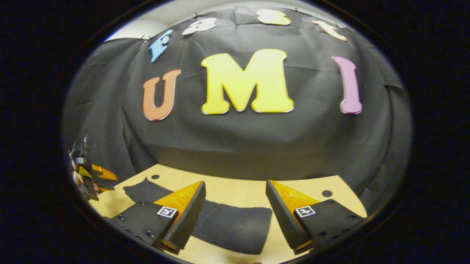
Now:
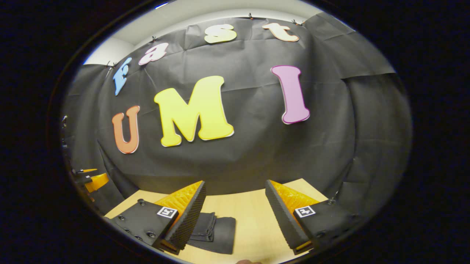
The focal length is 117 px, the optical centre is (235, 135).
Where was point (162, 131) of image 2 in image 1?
[207, 96]
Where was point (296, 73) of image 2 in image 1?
[352, 67]
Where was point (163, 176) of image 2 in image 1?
[195, 150]
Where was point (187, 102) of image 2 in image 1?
[243, 69]
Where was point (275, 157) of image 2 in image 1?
[324, 146]
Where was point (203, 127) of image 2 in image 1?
[259, 97]
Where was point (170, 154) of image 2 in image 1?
[210, 124]
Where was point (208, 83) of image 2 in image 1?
[269, 54]
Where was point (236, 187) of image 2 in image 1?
[275, 174]
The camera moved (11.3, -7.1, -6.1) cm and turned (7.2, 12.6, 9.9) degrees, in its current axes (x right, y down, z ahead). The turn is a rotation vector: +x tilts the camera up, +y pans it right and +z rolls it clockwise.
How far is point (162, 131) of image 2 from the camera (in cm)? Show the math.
In image 1: (207, 96)
Lens distortion: too large to triangulate
Depth by eye: about 49.0 cm
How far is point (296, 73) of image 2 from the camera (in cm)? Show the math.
In image 1: (352, 67)
Lens distortion: too large to triangulate
Depth by eye: about 48.5 cm
